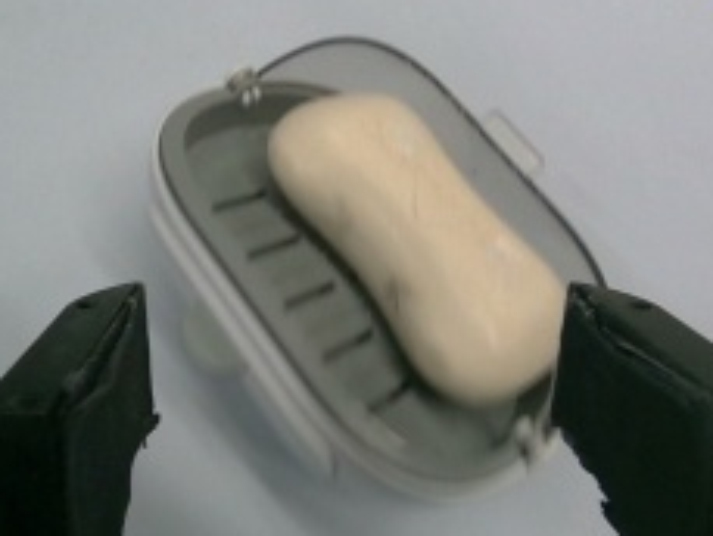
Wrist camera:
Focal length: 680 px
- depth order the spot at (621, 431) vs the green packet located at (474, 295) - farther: Not in view.
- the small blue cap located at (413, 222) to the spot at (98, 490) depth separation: No small blue cap in this image.
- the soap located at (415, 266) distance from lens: 0.179 meters.
